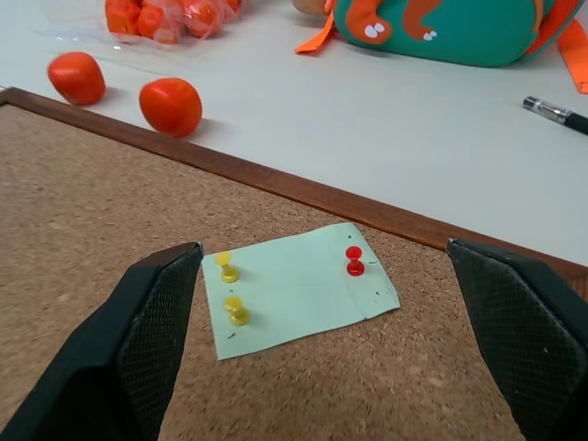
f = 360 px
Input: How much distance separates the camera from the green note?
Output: 14.8 centimeters
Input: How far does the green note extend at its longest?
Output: 7.5 centimeters
